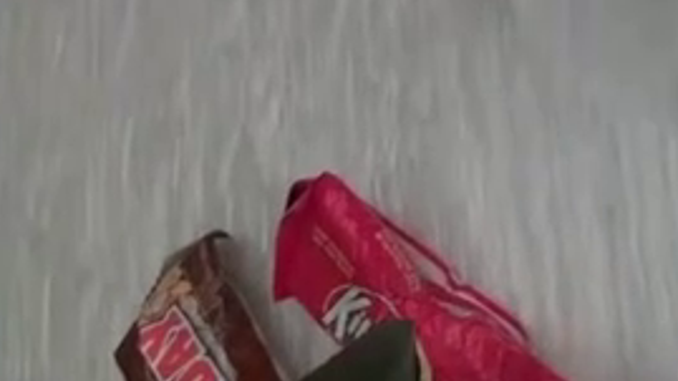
nearer item, the spot at pixel (651,3) vs the spot at pixel (346,104): The spot at pixel (651,3).
nearer item, the spot at pixel (99,258) vs the spot at pixel (626,359): The spot at pixel (626,359).
nearer item, the spot at pixel (570,213) vs the spot at pixel (339,127): The spot at pixel (570,213).
